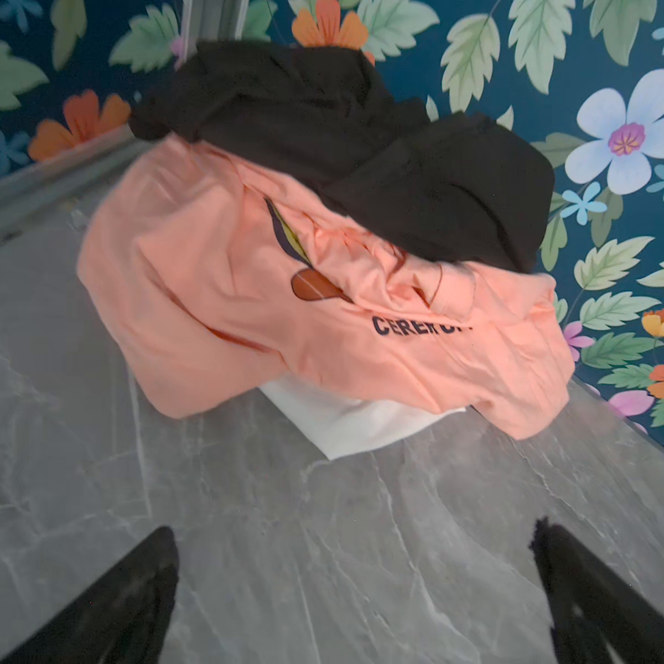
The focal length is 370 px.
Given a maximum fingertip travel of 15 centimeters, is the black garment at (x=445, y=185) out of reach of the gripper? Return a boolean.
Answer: true
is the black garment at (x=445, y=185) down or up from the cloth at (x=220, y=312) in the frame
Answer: up
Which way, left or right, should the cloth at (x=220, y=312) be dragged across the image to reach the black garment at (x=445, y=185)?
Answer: right
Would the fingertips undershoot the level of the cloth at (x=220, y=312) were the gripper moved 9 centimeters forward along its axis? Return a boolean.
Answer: true
